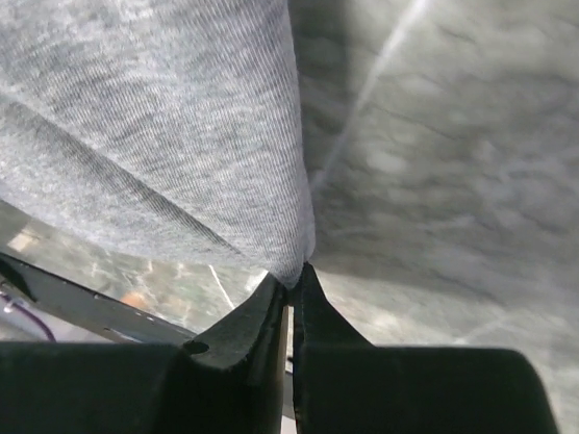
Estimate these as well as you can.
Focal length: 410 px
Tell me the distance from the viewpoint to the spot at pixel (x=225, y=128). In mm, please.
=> About 100 mm
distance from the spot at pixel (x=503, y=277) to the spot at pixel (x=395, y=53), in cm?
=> About 7.3 cm
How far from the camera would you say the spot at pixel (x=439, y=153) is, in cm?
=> About 9.2 cm
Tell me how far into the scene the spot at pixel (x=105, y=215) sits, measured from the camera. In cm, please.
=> About 15.7 cm
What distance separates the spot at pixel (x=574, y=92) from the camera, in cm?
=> About 7.0 cm
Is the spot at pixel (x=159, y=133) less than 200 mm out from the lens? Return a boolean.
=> True
